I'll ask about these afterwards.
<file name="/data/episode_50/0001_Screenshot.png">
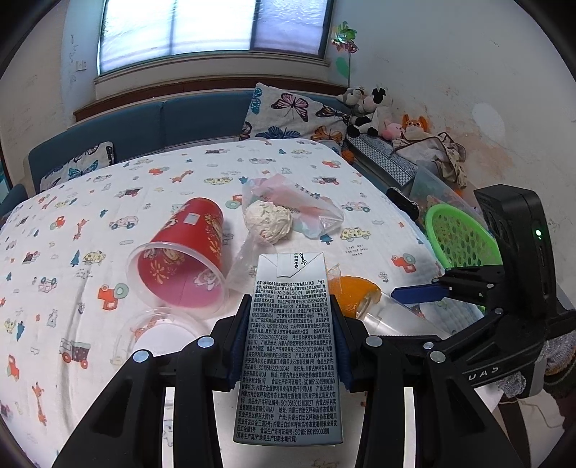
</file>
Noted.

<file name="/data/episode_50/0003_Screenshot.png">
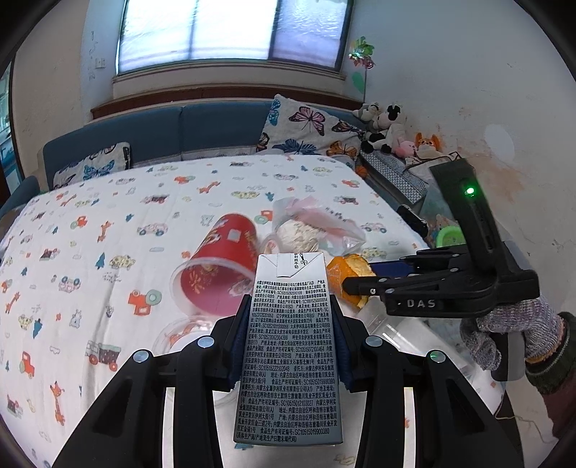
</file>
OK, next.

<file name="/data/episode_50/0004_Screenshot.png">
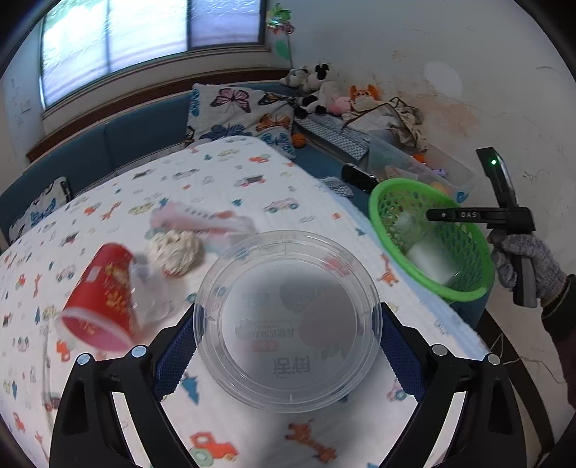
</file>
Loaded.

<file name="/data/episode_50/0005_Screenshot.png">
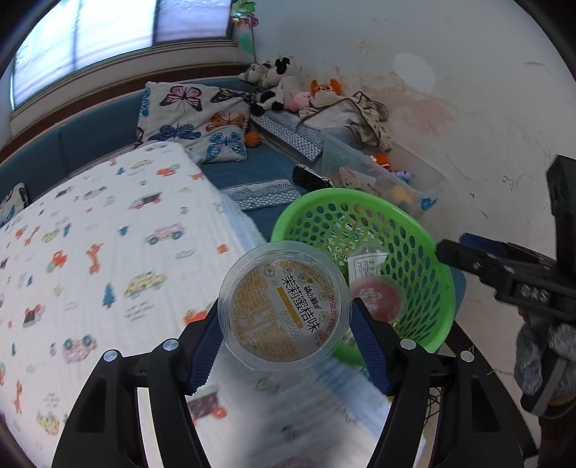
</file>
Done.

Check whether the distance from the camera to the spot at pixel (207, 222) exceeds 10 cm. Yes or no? yes
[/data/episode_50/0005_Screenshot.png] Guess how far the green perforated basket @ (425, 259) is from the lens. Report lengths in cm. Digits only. 31.2
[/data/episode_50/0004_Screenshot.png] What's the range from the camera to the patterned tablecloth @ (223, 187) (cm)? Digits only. 35.5
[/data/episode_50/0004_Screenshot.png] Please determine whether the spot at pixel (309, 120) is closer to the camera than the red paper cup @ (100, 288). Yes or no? no
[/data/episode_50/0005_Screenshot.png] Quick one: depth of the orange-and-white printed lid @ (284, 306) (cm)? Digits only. 10.6
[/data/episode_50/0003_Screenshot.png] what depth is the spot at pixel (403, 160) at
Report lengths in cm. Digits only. 105.9
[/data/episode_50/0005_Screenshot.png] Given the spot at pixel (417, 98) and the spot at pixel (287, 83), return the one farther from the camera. spot at pixel (287, 83)
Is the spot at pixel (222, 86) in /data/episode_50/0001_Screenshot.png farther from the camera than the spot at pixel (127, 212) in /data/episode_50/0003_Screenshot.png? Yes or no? yes
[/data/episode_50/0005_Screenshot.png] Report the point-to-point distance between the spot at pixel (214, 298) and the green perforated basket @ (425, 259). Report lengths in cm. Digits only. 31.6
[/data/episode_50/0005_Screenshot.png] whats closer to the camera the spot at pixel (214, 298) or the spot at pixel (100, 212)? spot at pixel (214, 298)
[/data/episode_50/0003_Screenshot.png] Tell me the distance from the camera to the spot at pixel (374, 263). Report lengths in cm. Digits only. 23.0
